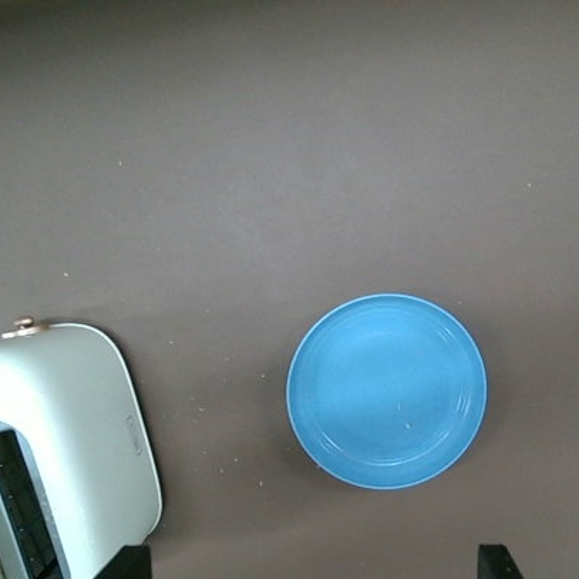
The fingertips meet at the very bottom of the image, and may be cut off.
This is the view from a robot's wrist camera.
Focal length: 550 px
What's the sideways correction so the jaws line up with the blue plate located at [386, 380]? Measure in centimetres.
4.4 to the right
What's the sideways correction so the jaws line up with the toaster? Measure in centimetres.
21.8 to the left
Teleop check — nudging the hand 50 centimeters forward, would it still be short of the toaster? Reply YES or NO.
NO
